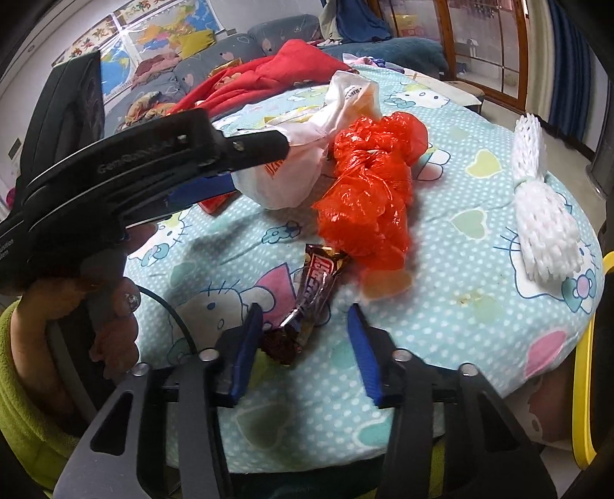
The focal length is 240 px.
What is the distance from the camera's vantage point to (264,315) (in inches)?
5.46

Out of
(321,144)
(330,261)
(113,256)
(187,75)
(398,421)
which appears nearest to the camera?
(398,421)

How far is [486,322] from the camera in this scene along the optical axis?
0.295ft

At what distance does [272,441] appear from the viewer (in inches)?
3.64

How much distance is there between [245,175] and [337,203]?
73 mm

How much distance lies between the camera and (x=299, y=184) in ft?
0.527

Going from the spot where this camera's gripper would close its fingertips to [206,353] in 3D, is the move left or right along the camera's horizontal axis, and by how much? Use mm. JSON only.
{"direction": "left", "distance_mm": 38}

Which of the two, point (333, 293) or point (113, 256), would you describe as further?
point (333, 293)

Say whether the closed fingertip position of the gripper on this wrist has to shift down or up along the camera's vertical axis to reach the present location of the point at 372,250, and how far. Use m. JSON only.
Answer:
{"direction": "up", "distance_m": 0.037}

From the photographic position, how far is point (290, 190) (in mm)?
160

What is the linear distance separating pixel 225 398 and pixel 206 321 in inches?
3.78

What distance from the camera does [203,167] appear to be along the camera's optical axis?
90 mm

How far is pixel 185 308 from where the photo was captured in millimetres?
161

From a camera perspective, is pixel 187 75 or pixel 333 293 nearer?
pixel 333 293

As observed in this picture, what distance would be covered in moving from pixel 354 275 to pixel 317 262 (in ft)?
0.077

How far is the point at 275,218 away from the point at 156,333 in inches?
5.47

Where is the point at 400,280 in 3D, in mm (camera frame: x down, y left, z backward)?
(16, -53, -124)

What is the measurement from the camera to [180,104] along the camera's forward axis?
508 mm

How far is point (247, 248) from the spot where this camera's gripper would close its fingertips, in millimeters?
78

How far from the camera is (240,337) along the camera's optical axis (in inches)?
3.60

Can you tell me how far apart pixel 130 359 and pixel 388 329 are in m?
0.140

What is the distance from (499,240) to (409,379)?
118 millimetres

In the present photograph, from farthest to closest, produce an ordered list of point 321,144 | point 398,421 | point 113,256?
point 321,144
point 113,256
point 398,421

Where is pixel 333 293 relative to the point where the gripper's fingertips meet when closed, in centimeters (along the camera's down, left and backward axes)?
(-1.2, -1.5, -0.4)

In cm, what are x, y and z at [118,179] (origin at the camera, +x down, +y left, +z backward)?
(-2.5, 6.3, -5.8)

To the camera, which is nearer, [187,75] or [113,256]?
[113,256]

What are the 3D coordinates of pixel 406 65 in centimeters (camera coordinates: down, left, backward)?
(-133.8, -72.8, -117.8)
